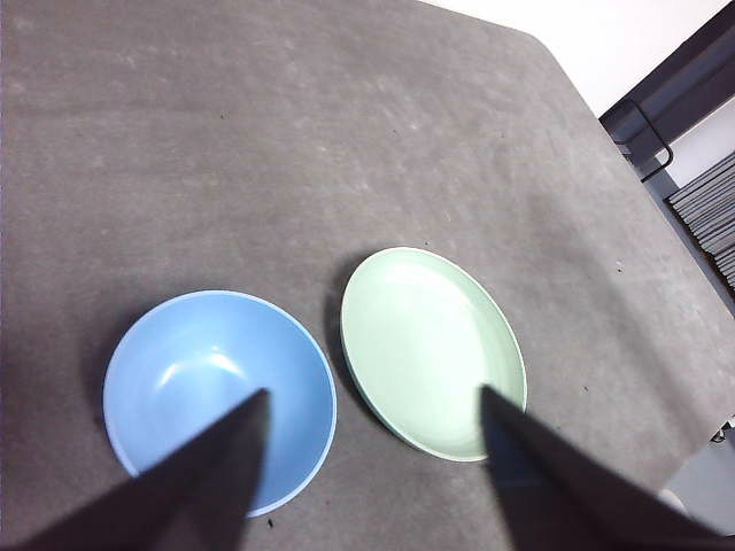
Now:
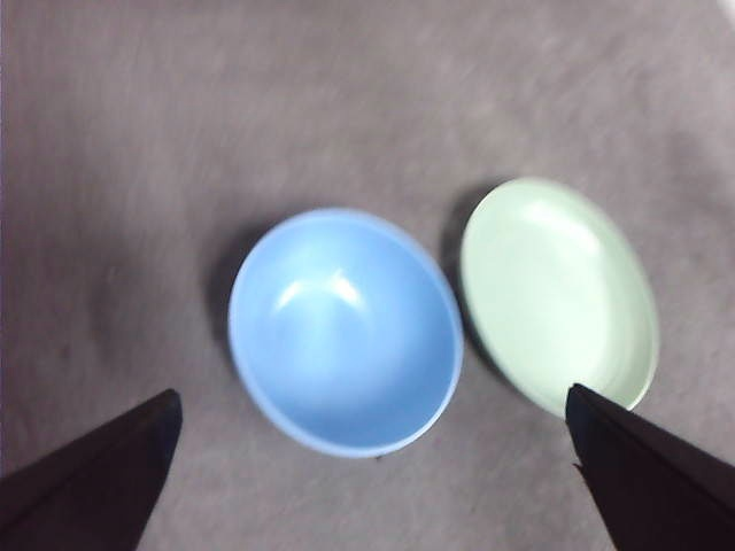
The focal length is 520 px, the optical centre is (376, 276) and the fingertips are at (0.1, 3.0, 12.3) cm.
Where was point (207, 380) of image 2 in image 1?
[90, 466]
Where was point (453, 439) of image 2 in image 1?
[343, 497]
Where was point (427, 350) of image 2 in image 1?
[307, 411]
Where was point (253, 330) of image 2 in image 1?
[132, 412]
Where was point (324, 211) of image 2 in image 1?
[203, 291]
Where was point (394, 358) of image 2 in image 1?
[276, 423]
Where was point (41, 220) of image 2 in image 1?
out of view
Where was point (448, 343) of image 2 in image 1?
[326, 402]
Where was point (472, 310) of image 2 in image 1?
[354, 370]
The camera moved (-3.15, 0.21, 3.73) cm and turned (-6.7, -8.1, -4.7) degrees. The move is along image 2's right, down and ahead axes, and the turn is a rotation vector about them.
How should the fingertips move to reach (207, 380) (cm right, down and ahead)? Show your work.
In image 1: (90, 466)
Lens distortion: small
Without the rotation = (90, 466) rotated by (6.7, 8.1, 4.7) degrees = (176, 371)
Disparity in x = 176 - 207 = -31 px
Pixels from centre = 176 - 376 = -200 px
Depth = (focal length * move right - pixels from centre * move ahead) / disparity = (520 * (-3.15) - (-200) * 3.73) / (-31) = (-1638 - (-746)) / (-31) = -892 / (-31) = 28.8 cm
Right of the camera = (x - centre x) * depth / focal length = (207 - 376) * 28.8 / 520 = -9.4 cm
Down from the camera = (y - centre y) * depth / focal length = (380 - 276) * 28.8 / 520 = 5.8 cm
Offset = (right, down, depth) - fingertips = (-9.4, 5.8, 28.8) - (0.1, 3.0, 12.3) = (-9.5, 2.8, 16.5) cm
Between the fingers? no
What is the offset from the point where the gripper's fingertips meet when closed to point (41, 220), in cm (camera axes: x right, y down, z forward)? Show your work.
In image 1: out of view, so can't triangulate
Estimated depth: about 28.2 cm
Right of the camera: about -18.0 cm
Down from the camera: about -3.0 cm
Offset = (right, down, depth) - fingertips = (-18.0, -3.0, 28.2) - (0.1, 3.0, 12.3) = (-18.1, -6.0, 15.9) cm
Between the fingers? no
